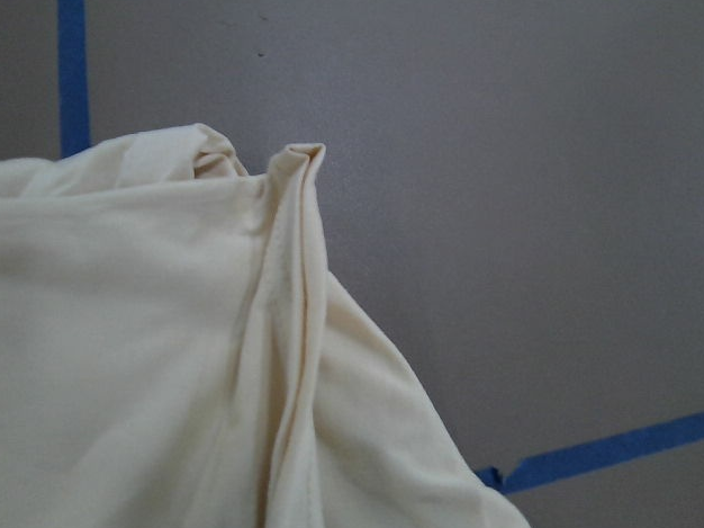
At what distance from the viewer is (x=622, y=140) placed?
26.1 cm

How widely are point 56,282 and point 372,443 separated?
11.0 cm

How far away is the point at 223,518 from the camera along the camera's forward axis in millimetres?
149

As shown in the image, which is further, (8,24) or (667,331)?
(667,331)

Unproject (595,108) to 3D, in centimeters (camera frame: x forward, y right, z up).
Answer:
(26.5, 12.4, 7.9)

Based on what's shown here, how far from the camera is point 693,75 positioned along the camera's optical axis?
295 mm

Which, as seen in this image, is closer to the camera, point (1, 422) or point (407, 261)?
point (1, 422)

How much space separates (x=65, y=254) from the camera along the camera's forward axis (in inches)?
6.37

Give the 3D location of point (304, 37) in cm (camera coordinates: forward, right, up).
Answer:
(23.4, -2.2, 10.2)

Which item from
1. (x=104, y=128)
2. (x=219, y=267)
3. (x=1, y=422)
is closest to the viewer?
(x=1, y=422)

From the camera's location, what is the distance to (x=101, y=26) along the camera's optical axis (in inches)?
8.27

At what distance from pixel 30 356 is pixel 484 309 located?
15.6 cm

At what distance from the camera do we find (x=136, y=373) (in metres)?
0.155

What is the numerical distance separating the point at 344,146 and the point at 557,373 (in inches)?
4.90

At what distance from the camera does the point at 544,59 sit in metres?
0.269

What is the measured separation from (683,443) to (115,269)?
0.724 ft

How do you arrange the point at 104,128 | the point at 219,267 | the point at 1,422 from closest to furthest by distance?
the point at 1,422 → the point at 219,267 → the point at 104,128

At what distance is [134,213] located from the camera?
171mm

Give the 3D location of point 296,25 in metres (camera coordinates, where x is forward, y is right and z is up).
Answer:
(0.236, -0.025, 0.108)

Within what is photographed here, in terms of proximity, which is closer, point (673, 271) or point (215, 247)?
point (215, 247)

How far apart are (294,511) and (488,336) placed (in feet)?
0.316

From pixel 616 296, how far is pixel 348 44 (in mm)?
164

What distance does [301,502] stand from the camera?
0.155m
